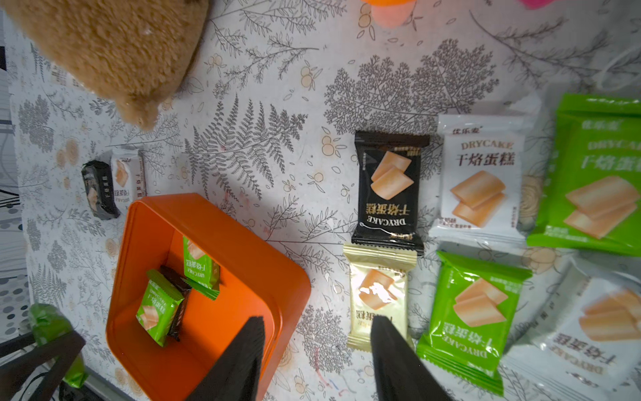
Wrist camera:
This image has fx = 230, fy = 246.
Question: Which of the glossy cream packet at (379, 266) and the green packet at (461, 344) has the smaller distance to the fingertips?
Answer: It's the glossy cream packet.

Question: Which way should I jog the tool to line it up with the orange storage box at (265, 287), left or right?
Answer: Hmm, left.

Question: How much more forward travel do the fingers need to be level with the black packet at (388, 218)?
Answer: Looks like 8.1 centimetres.

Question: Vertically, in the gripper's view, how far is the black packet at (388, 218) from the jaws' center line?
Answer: Around 0.3 centimetres up, I think.

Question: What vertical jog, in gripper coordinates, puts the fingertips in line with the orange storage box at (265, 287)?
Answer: It's 4.6 centimetres down in the gripper's frame.

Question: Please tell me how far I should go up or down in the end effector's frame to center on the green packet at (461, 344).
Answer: Shift 6.5 centimetres down.

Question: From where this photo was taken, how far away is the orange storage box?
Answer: About 17.3 centimetres from the camera.

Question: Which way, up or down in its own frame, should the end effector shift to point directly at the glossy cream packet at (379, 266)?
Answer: It's down in the gripper's frame.

